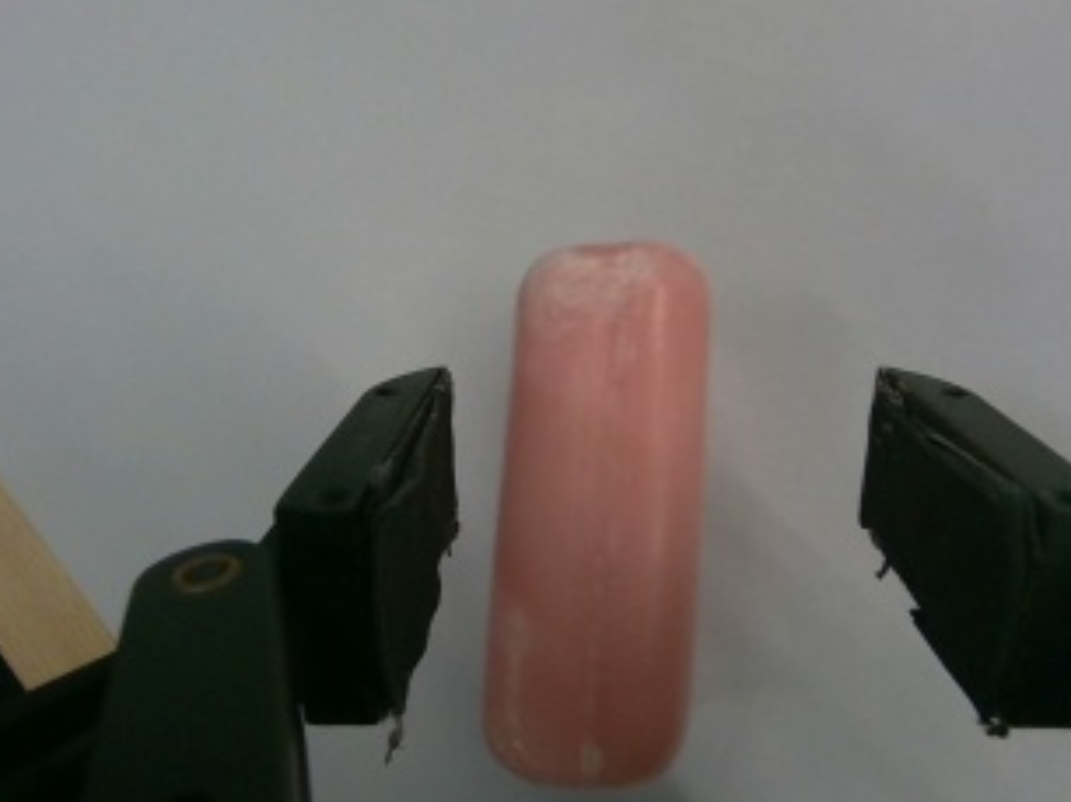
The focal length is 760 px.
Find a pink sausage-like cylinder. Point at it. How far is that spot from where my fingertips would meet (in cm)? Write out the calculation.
Where the fingertips would meet: at (657, 425), depth ≈ 11.2 cm
Pink sausage-like cylinder: at (600, 488), depth ≈ 10.8 cm
Ahead = object depth − fingertip depth = 10.8 − 11.2 = -0.4 cm
Right of the fingertips ≈ -0.8 cm
Down from the fingertips ≈ 0.9 cm
Total distance = √(ahead² + right² + down²) = √((-0.4)² + (-0.8)² + 0.9²) = 1.3 cm
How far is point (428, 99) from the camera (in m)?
0.181
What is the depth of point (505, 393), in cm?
16.6
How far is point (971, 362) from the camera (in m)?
0.162
